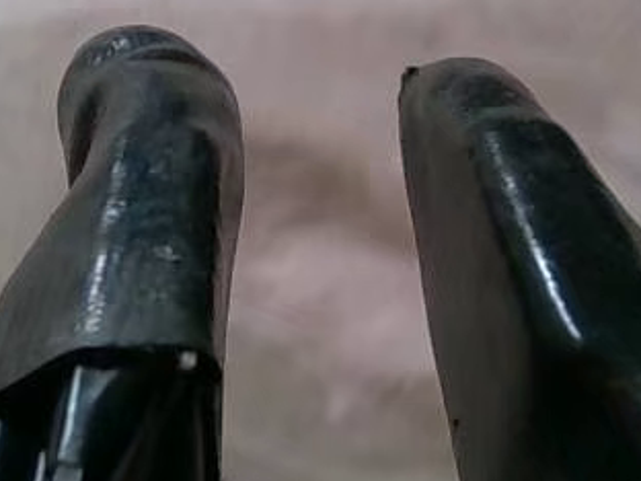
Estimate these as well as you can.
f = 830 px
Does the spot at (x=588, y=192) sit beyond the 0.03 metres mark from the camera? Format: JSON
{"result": true}
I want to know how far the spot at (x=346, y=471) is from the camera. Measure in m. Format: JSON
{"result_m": 0.177}
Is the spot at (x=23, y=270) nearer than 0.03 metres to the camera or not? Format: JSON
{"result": false}
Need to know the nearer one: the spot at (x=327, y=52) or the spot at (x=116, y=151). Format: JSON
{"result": "spot at (x=116, y=151)"}
